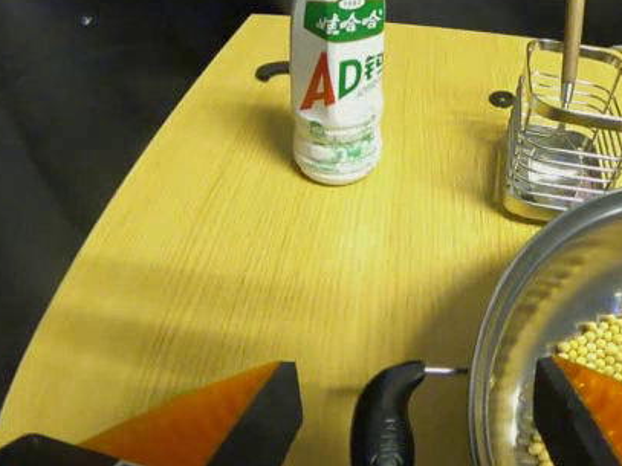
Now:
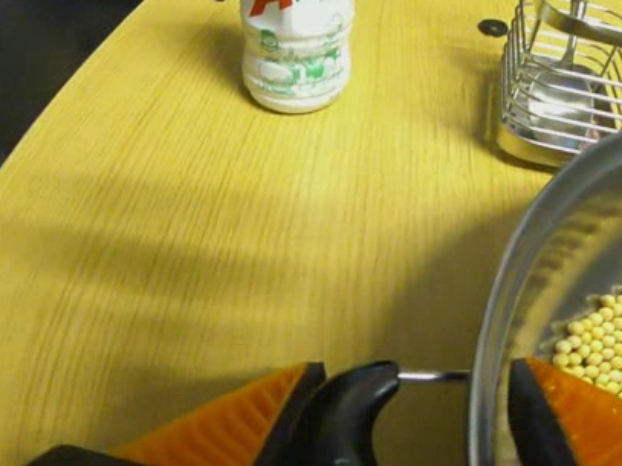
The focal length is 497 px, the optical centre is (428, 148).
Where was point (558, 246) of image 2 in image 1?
[544, 282]
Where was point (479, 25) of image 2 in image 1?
[489, 97]
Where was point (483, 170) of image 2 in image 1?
[492, 226]
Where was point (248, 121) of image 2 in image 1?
[300, 191]
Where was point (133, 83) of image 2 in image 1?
[200, 158]
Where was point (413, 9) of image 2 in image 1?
[432, 85]
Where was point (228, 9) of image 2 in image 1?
[275, 92]
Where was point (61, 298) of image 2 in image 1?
[158, 334]
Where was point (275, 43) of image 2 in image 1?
[322, 131]
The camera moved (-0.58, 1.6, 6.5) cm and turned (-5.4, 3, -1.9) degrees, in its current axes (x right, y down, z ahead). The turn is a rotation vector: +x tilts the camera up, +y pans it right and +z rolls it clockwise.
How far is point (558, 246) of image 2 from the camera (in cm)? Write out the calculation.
Match in image 1: (544, 282)
Lens distortion: too large to triangulate
Estimated depth ≈ 18.0 cm
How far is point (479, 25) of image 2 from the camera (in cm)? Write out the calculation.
Match in image 1: (489, 97)
Lens distortion: too large to triangulate
Estimated depth ≈ 38.4 cm
